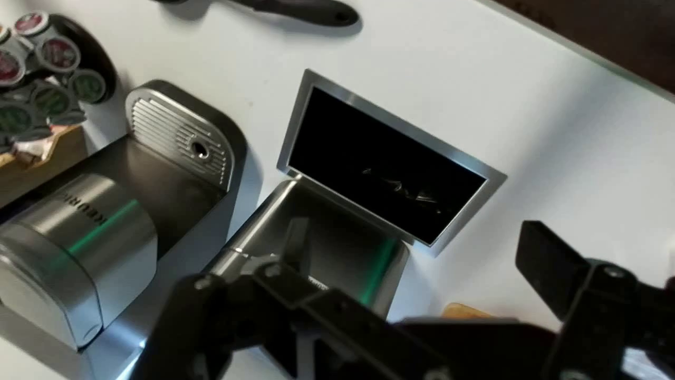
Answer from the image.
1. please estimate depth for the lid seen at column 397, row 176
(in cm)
Roughly 54.1 centimeters.
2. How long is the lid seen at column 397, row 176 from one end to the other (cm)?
Probably 28.8 centimeters.
